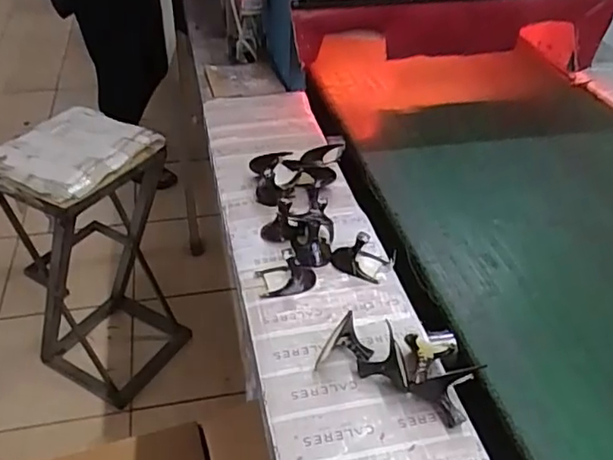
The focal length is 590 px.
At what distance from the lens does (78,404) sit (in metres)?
1.509

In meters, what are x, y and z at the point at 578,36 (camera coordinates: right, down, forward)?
(0.566, -0.402, 1.239)

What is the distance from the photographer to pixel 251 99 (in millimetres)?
1113

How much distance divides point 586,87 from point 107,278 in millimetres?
1421

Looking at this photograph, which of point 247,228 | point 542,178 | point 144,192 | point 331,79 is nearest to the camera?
point 247,228

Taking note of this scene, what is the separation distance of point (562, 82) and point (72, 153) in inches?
41.39

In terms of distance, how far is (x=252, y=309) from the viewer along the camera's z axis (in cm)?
70.4

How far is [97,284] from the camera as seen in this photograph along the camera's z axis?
6.041 ft

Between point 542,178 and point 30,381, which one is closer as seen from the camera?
point 542,178

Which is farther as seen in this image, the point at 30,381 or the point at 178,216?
the point at 178,216

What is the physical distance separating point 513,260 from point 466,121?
423 mm

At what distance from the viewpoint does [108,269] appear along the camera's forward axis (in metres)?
1.853

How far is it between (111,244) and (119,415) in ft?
1.856

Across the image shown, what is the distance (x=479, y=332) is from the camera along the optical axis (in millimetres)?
698

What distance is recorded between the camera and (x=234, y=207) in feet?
2.828

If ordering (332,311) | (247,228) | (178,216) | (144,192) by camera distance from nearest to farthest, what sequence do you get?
(332,311) < (247,228) < (144,192) < (178,216)

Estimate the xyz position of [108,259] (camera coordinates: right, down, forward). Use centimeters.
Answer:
(-62.7, 9.5, 184.8)

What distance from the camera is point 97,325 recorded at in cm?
169.8

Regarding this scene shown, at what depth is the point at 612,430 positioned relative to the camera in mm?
599

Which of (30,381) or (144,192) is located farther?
(30,381)

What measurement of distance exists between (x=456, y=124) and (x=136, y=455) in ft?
2.853

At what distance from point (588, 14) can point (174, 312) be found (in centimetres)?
130.5

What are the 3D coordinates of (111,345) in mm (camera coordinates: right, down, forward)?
(-561, 330, 1679)
